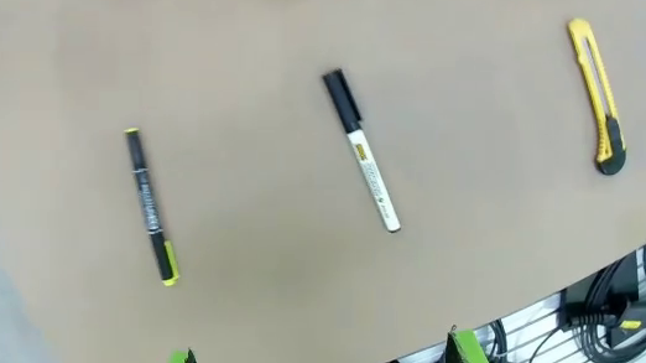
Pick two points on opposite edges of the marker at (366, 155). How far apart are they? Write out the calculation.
Actual size ≈ 13.6 cm
Edge pixels: (331, 71), (397, 230)
Size in pixels = √((397 - 331)² + (230 - 71)²) = 172 px
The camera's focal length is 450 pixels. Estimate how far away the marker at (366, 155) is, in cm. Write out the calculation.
Distance = focal length × actual size / size in pixels = 450 × 13.6 / 172 = 35.6 cm
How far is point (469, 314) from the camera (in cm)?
37.8
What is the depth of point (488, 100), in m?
0.336
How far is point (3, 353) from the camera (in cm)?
132.5
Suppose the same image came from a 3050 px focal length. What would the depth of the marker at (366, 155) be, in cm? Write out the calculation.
Distance = focal length × actual size / size in pixels = 3050 × 13.6 / 172 = 241.2 cm
